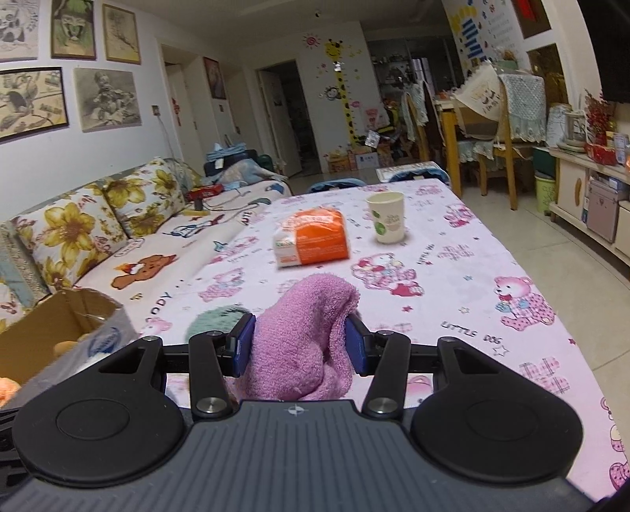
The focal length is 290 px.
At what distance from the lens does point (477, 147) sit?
148.1 cm

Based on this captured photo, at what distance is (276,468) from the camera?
3.8 cm

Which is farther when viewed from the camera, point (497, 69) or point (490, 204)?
point (490, 204)

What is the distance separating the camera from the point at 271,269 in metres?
0.430

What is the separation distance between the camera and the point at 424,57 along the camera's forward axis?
3.211 metres

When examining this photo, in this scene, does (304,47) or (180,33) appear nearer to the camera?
(180,33)

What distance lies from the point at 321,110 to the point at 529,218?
9.436ft

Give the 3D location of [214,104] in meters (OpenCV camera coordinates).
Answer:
(-0.851, -1.450, 2.566)

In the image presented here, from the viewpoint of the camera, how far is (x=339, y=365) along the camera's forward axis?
0.115m

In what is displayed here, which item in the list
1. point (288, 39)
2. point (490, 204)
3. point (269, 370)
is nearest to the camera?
point (269, 370)

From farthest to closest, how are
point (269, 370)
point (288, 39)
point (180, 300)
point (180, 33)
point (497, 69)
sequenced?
point (288, 39) → point (180, 33) → point (497, 69) → point (180, 300) → point (269, 370)

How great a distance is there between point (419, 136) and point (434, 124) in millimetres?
397

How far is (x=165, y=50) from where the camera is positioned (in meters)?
1.830

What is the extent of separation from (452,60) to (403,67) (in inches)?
30.30

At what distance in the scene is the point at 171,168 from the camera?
153.0cm

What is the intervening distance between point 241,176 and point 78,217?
103.3 cm

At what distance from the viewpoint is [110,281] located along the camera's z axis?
0.756 meters

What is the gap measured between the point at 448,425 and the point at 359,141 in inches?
147.65

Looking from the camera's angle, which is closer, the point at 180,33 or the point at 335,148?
the point at 180,33

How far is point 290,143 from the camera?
4022mm

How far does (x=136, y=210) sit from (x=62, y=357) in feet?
3.936

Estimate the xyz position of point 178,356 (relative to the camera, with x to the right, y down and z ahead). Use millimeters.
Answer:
(-38, 34, 83)

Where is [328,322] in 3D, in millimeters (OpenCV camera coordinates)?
(12, 30, 121)
